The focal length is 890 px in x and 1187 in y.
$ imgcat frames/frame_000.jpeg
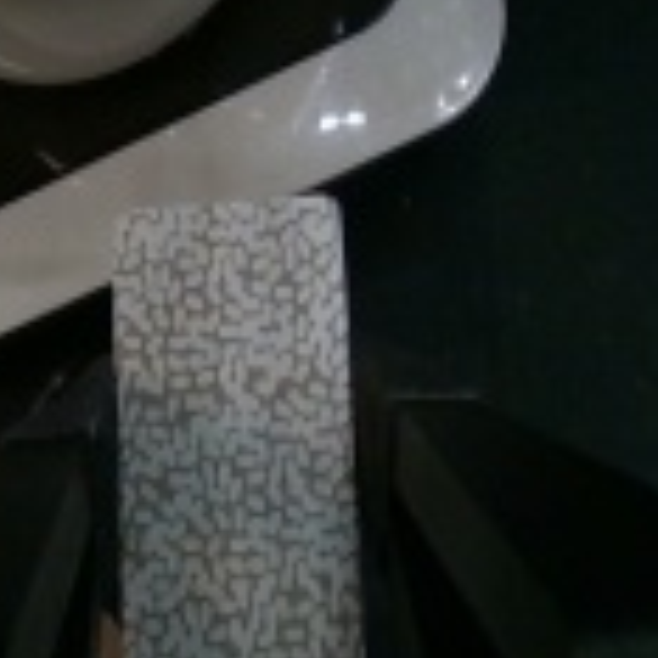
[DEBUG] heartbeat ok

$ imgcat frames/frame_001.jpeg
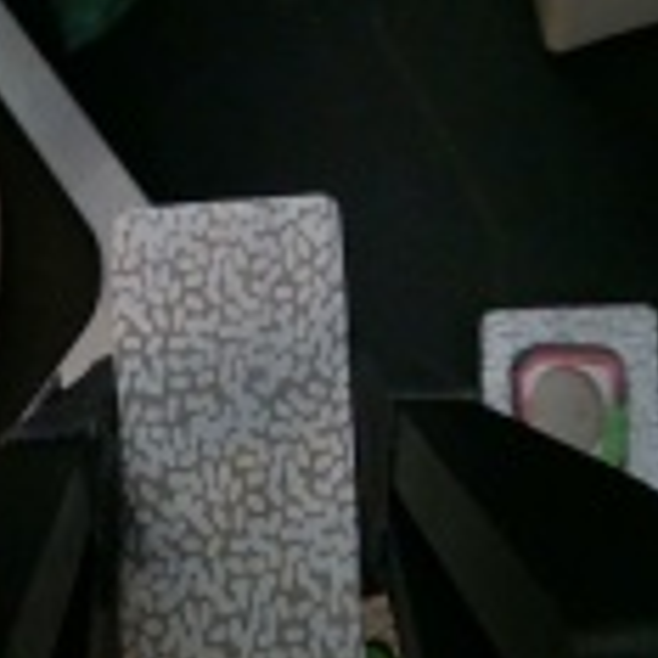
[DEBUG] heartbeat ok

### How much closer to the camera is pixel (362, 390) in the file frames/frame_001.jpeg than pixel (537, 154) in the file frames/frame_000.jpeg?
3.5 inches

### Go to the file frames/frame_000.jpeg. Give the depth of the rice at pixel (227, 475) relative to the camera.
5.0 inches

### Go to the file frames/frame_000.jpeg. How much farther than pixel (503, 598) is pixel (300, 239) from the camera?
1.6 inches

